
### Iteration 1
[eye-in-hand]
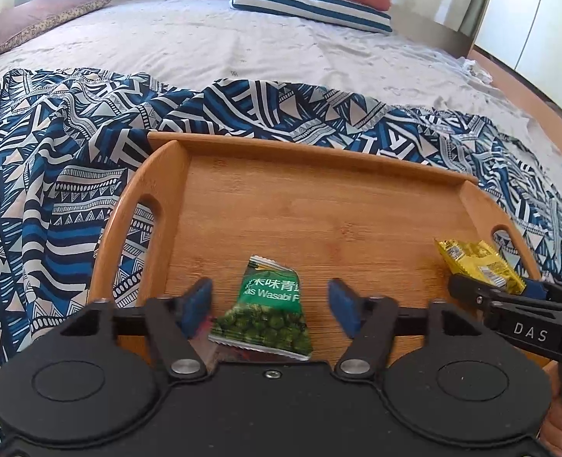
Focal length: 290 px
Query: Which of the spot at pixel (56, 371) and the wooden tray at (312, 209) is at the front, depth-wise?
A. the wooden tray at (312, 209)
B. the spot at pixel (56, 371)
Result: B
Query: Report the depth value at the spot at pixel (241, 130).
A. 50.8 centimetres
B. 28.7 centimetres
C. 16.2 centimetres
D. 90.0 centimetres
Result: B
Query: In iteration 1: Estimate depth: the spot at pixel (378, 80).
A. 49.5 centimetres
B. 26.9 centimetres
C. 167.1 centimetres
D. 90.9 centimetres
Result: A

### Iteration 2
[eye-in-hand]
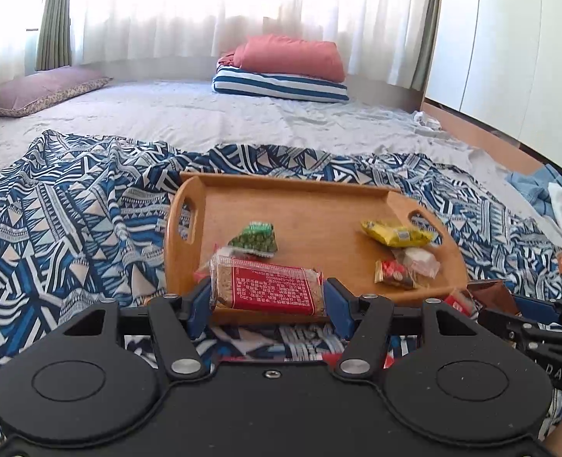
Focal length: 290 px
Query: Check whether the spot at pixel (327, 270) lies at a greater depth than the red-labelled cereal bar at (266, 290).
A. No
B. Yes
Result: B
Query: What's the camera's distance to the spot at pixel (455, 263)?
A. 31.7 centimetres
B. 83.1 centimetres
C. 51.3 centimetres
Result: A
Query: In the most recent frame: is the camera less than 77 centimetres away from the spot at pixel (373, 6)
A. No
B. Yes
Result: A

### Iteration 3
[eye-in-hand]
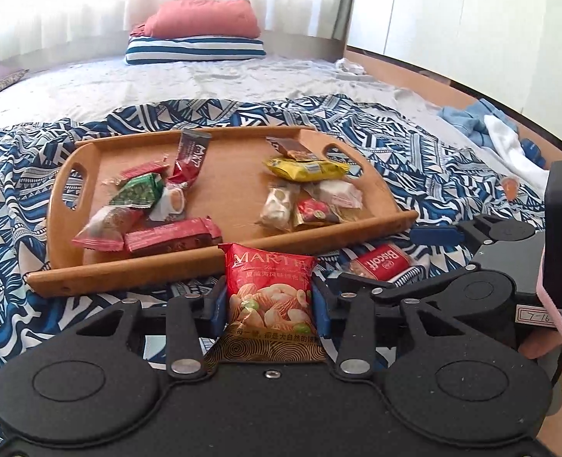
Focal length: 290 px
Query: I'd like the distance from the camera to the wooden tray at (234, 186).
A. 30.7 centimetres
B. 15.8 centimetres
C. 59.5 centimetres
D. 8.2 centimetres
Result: A
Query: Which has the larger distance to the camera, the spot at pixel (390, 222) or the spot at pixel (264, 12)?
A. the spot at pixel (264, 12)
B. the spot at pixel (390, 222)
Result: A
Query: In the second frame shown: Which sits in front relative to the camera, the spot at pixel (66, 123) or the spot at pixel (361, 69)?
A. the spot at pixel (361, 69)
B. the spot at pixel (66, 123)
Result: B
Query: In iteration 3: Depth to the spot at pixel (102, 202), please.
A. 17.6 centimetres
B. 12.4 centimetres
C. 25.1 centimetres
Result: C
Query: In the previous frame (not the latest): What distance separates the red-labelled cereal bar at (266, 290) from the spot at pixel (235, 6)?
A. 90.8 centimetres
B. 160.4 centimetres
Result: B
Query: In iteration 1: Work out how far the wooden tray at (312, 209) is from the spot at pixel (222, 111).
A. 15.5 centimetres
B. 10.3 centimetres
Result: A
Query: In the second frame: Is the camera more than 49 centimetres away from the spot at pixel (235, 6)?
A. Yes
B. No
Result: A
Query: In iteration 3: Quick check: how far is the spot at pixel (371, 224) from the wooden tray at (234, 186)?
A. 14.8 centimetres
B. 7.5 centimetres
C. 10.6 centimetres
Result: A
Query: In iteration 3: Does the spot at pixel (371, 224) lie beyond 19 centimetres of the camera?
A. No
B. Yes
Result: B
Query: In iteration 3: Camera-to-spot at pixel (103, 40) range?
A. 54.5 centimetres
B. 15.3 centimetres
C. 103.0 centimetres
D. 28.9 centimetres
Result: C
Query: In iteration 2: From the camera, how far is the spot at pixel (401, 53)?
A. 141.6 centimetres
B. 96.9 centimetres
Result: A
